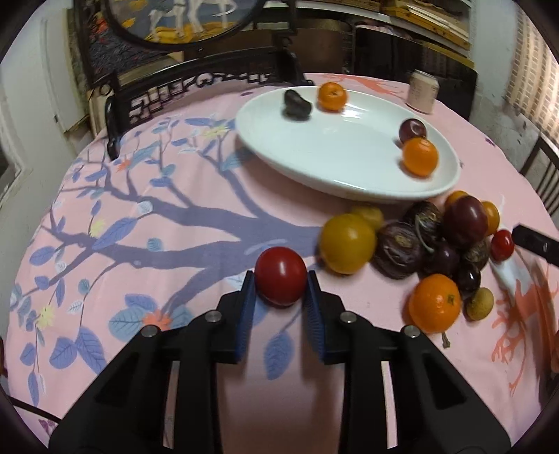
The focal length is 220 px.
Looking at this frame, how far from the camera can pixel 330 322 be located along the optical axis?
0.07 metres

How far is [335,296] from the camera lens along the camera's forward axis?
0.09m

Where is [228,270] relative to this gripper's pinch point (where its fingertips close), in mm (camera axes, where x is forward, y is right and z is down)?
(5, -33, -3)

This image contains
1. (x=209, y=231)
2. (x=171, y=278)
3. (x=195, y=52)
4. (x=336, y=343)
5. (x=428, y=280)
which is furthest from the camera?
(x=195, y=52)

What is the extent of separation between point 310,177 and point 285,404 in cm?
13.8

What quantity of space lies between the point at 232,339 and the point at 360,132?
26.3cm

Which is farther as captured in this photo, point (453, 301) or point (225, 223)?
point (225, 223)

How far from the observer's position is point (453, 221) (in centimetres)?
11.2

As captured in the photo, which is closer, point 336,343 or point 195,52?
point 336,343

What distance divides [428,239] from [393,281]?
44 mm

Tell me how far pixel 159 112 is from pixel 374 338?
446mm

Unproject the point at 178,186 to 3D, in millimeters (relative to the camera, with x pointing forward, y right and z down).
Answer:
(191, -99, -34)

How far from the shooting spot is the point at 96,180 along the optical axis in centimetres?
21.9

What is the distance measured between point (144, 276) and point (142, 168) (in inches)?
6.09

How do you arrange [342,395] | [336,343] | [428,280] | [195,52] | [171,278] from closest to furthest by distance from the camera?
[336,343] < [342,395] < [428,280] < [171,278] < [195,52]

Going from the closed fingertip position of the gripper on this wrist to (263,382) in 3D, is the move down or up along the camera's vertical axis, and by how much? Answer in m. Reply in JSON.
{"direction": "down", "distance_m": 0.052}

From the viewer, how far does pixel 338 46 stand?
79.9 centimetres

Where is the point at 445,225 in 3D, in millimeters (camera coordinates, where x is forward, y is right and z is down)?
(121, 119, 3)

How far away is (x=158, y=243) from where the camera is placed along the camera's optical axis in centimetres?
15.0

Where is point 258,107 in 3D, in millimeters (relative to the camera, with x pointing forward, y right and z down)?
(240, -26, -142)

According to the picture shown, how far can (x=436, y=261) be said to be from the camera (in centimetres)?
11.3

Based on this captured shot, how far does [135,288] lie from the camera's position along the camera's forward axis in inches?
4.92

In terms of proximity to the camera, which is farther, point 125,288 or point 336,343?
point 125,288

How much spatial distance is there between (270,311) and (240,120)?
17.9cm

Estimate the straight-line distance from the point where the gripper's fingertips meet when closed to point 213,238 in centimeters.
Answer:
5.7

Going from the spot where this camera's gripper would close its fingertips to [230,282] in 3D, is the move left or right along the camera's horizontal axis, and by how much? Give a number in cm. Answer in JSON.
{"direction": "left", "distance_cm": 3.1}

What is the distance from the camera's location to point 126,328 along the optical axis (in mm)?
105
